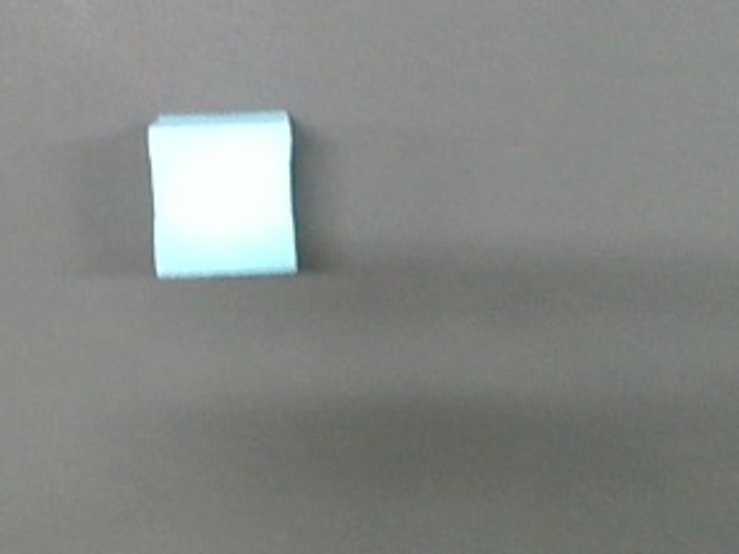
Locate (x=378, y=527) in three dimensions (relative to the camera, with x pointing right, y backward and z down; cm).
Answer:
(0.3, -50.6, 12.5)

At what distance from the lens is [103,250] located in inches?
18.09

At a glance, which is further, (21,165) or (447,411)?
(447,411)

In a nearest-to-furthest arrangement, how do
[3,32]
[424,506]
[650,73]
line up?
[3,32] < [650,73] < [424,506]

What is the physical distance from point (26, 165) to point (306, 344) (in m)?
0.158

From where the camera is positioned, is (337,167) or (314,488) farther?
(314,488)

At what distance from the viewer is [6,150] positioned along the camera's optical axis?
1.456ft

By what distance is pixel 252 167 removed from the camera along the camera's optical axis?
1.310ft

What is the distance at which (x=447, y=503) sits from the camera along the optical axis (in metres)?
0.507

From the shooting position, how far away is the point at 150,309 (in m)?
0.469

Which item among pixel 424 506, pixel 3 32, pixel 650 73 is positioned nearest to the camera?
pixel 3 32

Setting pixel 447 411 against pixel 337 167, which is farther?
pixel 447 411

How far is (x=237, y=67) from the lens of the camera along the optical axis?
449 mm

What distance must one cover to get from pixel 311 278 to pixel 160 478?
4.95 inches

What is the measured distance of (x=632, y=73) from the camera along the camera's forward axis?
1.546 feet

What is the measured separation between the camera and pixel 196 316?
0.472m

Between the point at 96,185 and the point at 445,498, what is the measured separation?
23.0cm

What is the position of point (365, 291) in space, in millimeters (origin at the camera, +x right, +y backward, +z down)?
(-3, -479, 7)

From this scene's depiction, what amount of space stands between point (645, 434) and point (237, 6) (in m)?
0.285

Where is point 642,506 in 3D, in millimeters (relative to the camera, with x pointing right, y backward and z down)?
(133, -519, 114)

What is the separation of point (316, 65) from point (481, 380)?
0.171 m

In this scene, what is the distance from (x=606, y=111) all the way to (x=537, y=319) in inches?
4.02

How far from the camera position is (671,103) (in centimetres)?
47.7
